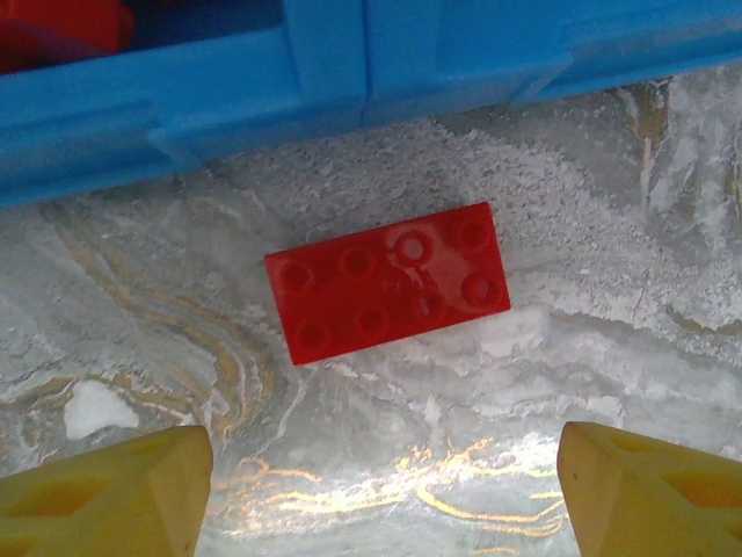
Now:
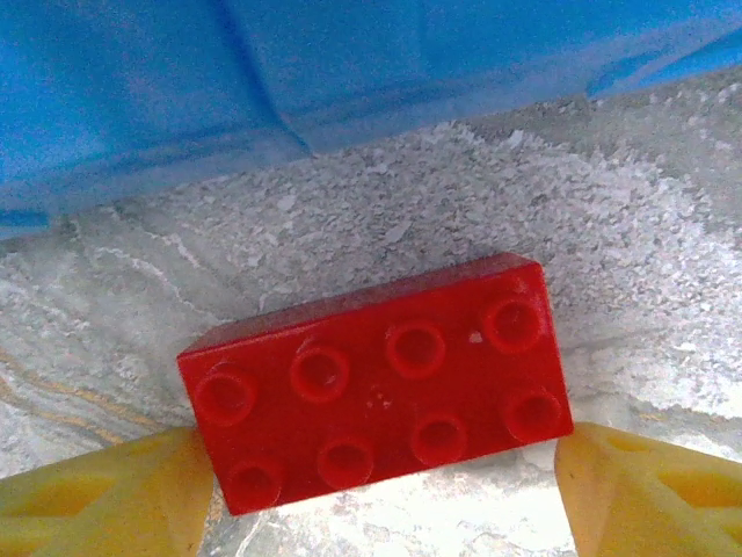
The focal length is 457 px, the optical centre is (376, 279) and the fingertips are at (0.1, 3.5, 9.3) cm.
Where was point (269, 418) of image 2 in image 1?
[323, 294]
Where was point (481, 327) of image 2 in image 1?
[454, 237]
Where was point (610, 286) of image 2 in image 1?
[534, 230]
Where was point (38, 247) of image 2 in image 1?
[154, 196]
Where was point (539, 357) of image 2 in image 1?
[488, 255]
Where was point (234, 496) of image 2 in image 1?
[299, 346]
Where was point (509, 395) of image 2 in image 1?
[471, 280]
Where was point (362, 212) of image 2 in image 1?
[375, 178]
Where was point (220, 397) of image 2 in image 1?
[293, 279]
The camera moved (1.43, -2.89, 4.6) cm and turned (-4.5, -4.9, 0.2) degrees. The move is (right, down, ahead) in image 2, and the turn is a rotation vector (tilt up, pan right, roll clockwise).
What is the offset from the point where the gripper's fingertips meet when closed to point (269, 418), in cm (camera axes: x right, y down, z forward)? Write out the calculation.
In image 1: (323, 294)
Lens distortion: small
Corrected for the turn = (323, 294) rotated by (4.5, 4.9, -0.2) degrees = (362, 258)
Disparity in y = 258 - 418 = -160 px
Pixels from centre = 258 - 279 = -21 px
Depth = (focal length * move down - pixels from centre * move ahead) / disparity = (457 * (-2.89) - (-21) * 4.6) / (-160) = (-1320.73 - (-96.6)) / (-160) = -1224.13 / (-160) = 7.7 cm
Right of the camera = (x - centre x) * depth / focal length = (269 - 376) * 7.7 / 457 = -1.8 cm
Down from the camera = (y - centre y) * depth / focal length = (418 - 279) * 7.7 / 457 = 2.3 cm
Offset = (right, down, depth) - fingertips = (-1.8, 2.3, 7.7) - (0.1, 3.5, 9.3) = (-1.9, -1.2, -1.6) cm
Between the fingers? maybe
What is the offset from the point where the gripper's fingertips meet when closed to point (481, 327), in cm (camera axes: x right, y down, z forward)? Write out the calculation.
In image 1: (454, 237)
Lens distortion: small
Corrected for the turn = (454, 237) rotated by (4.5, 4.9, -0.2) degrees = (496, 199)
Disparity in y = 199 - 327 = -128 px
Pixels from centre = 199 - 279 = -80 px
Depth = (focal length * move down - pixels from centre * move ahead) / disparity = (457 * (-2.89) - (-80) * 4.6) / (-128) = (-1320.73 - (-368)) / (-128) = -952.73 / (-128) = 7.4 cm
Right of the camera = (x - centre x) * depth / focal length = (481 - 376) * 7.4 / 457 = 1.7 cm
Down from the camera = (y - centre y) * depth / focal length = (327 - 279) * 7.4 / 457 = 0.8 cm
Offset = (right, down, depth) - fingertips = (1.7, 0.8, 7.4) - (0.1, 3.5, 9.3) = (1.6, -2.7, -1.9) cm
Between the fingers? no
